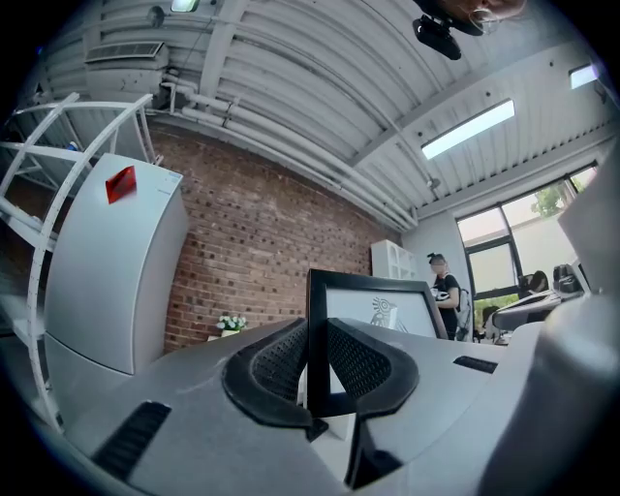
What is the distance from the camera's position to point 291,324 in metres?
0.098

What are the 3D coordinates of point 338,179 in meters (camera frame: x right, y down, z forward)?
(0.318, -0.828, 1.686)

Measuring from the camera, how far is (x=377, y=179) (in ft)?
6.420

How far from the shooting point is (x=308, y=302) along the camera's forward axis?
115mm

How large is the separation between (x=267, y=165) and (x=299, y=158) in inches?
14.32

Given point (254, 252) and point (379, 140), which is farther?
point (379, 140)

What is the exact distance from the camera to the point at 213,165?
1.132 m

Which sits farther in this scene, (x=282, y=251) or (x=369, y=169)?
(x=369, y=169)

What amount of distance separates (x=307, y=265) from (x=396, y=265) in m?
1.240

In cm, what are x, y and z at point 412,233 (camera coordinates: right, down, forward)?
(196.5, -26.6, 257.2)

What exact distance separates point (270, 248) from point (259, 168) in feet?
2.901

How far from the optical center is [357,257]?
189.1cm

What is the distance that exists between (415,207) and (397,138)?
1.722 metres

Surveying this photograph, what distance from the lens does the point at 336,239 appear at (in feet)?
5.755

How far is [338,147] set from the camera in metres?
1.636

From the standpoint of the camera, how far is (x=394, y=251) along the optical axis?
188.1cm

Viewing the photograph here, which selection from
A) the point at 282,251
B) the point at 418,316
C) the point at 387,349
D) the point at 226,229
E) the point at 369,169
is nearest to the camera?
the point at 387,349

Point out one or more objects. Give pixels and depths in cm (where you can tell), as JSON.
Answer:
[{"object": "windows", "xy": [505, 261]}, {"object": "person", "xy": [447, 290], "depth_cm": 109.3}, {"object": "brick wall", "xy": [261, 242], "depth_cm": 124.4}, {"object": "grey fridge", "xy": [112, 271]}]
